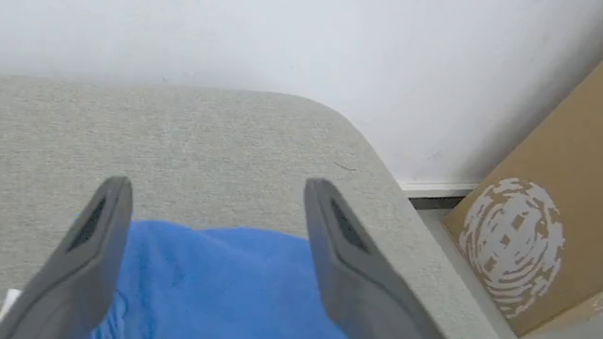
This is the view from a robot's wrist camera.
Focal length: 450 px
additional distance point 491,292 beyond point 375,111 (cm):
15.7
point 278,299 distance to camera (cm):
21.2
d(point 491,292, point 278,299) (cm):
74.3
